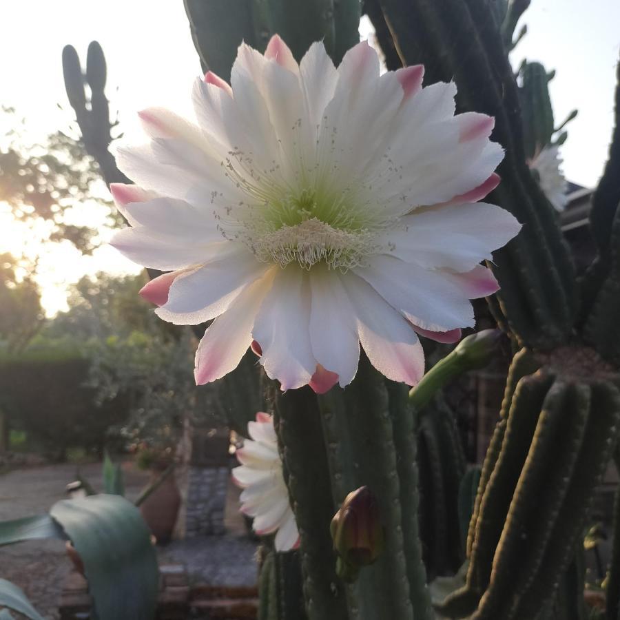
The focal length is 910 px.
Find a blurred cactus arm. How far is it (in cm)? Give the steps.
Pixel: (91, 108)
Edge pixels: (72, 46), (111, 182)
Apparent span = sqrt((111 - 72)**2 + (182 - 46)**2) = 141 px
Real span ~ 28.1 cm
Depth = focal length * real span / apparent span = 910 * 28.1 / 141 = 181.4 cm
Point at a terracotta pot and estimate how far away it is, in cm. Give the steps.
Pixel: (162, 508)
Edge pixels: (160, 543), (161, 472)
Apparent span = sqrt((161 - 160)**2 + (543 - 472)**2) = 71 px
Real span ~ 38.5 cm
Depth = focal length * real span / apparent span = 910 * 38.5 / 71 = 493.5 cm
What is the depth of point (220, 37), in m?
1.31
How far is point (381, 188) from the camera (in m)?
1.10
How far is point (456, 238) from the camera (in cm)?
105.1
